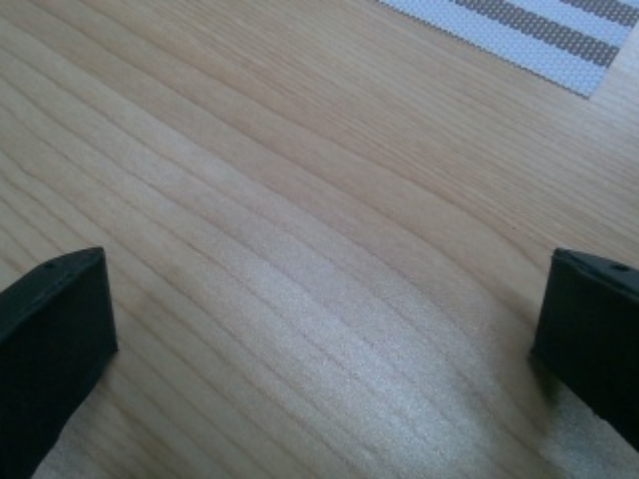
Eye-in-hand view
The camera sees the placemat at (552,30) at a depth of 15 centimeters.
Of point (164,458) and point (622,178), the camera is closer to point (164,458).
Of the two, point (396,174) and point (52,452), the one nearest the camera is point (52,452).
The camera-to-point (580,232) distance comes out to 12 centimeters.
